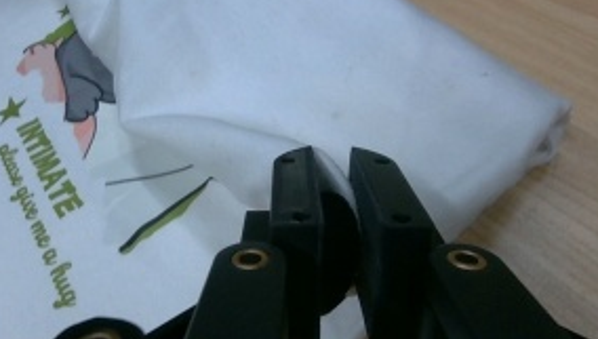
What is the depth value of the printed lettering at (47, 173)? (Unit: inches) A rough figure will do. about 8 inches
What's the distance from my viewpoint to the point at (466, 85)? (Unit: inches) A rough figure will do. about 5 inches
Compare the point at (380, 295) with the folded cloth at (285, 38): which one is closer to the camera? the point at (380, 295)
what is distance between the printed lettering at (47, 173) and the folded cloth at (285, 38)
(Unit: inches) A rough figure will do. about 5 inches
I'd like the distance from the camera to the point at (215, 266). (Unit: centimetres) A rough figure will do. about 7 centimetres
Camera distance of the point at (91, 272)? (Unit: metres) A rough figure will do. about 0.17 metres
